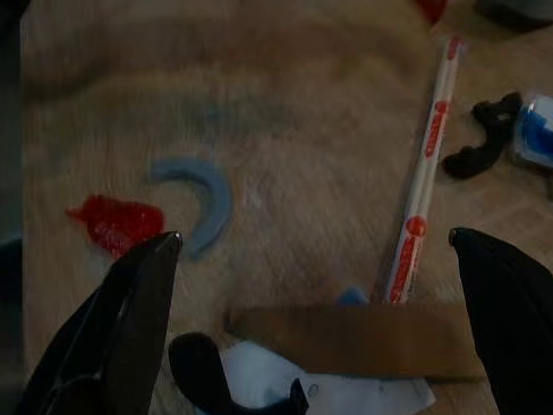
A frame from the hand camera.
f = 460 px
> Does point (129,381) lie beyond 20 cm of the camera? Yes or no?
No.
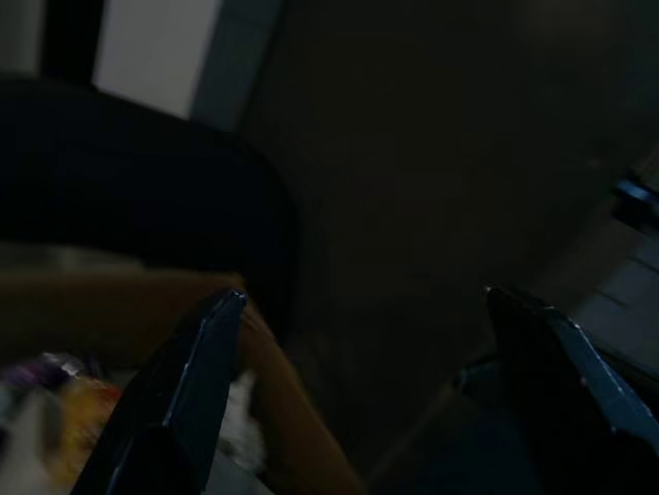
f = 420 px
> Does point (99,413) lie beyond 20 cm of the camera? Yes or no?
Yes.
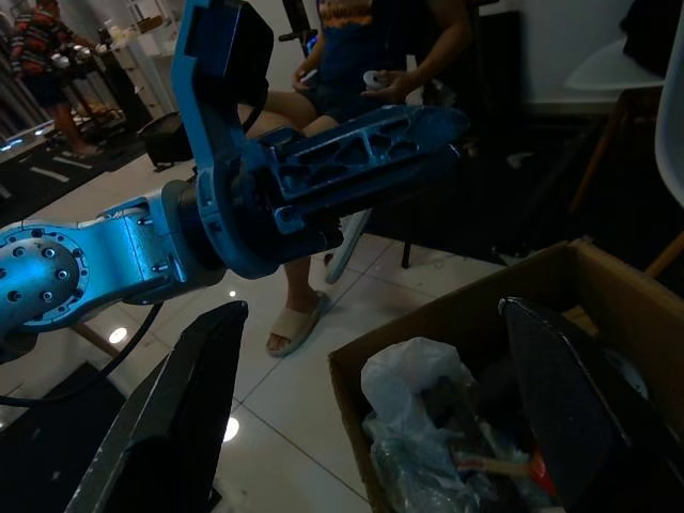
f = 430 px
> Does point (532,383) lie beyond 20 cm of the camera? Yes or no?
No.
